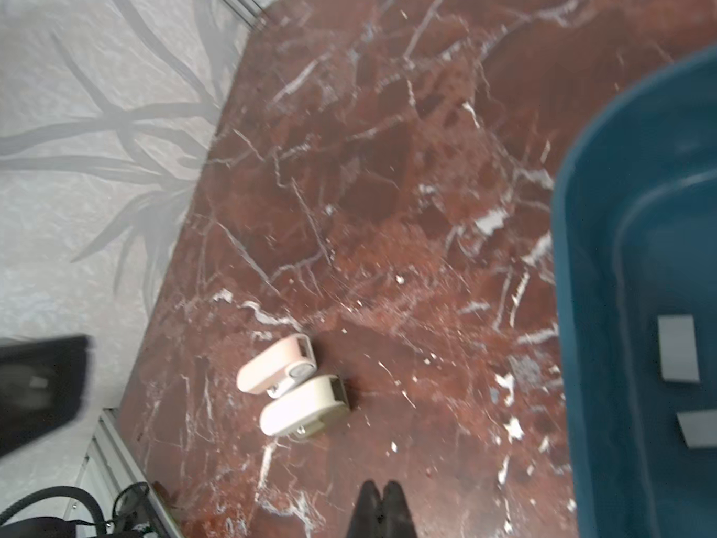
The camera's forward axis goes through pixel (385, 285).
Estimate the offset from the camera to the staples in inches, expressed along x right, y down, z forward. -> (5.3, 0.9, 6.2)
